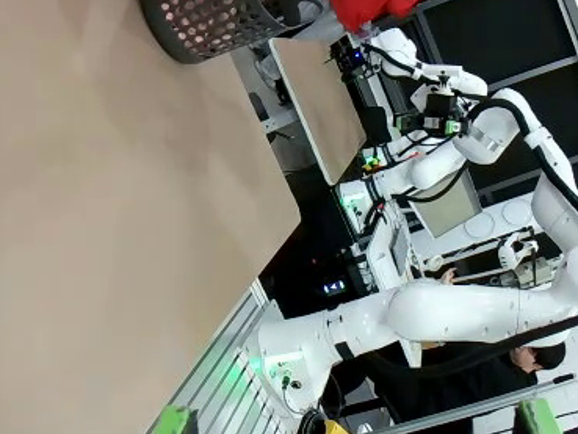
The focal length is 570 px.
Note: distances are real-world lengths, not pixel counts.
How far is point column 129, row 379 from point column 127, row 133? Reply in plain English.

Somewhere around 1.1 feet.

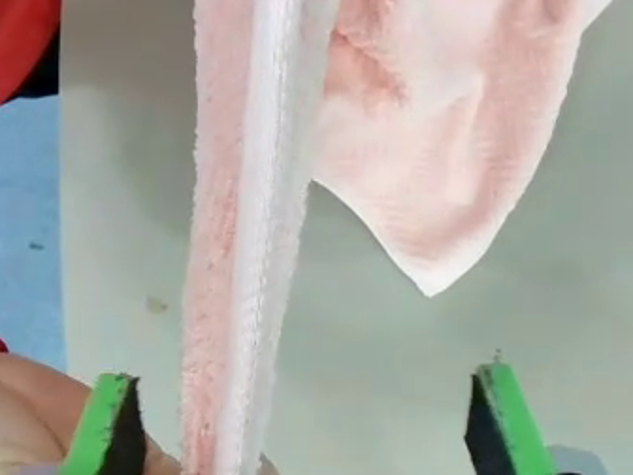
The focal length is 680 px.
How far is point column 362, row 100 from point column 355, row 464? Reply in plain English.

Somewhere around 1.2 feet.

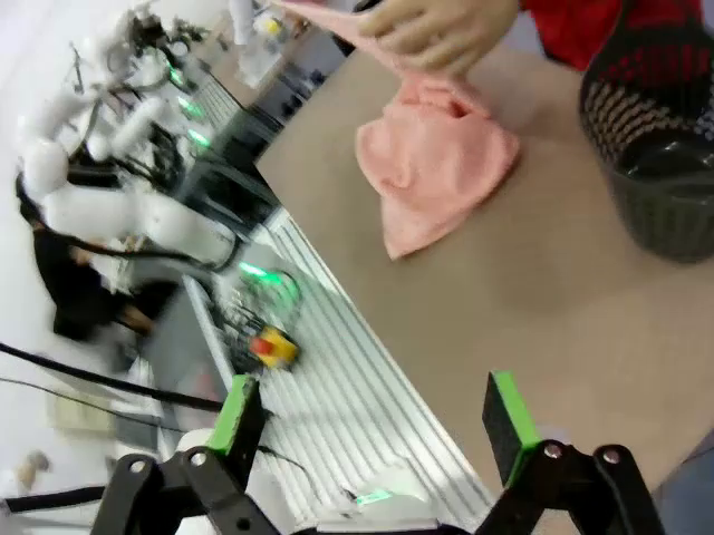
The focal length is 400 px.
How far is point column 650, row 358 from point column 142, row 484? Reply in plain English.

Somewhere around 1.7 feet.

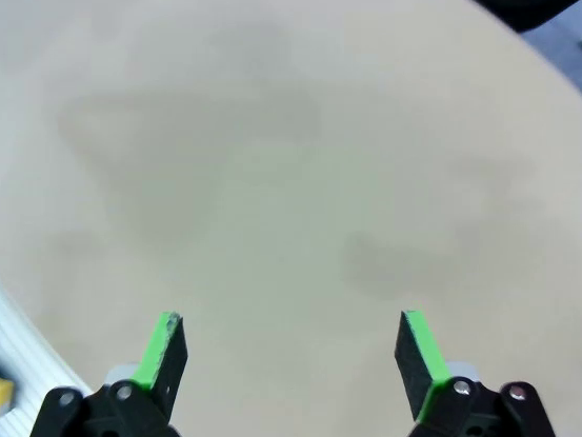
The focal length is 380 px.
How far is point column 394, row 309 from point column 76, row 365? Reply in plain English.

Somewhere around 1.1 feet.

